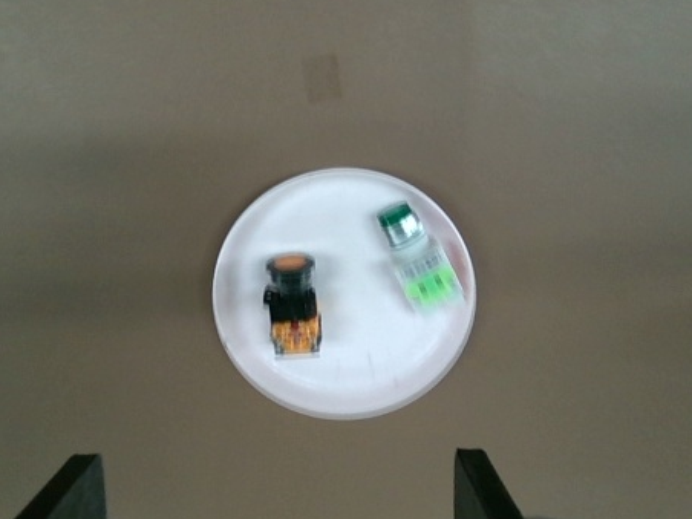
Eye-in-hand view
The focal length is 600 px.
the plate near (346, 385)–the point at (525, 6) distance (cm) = 29
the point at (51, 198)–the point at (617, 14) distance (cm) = 40
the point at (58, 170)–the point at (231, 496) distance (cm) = 29
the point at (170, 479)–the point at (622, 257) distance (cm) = 38
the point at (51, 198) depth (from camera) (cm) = 40
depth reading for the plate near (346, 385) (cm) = 45
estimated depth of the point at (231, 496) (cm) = 48
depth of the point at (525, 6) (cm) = 38
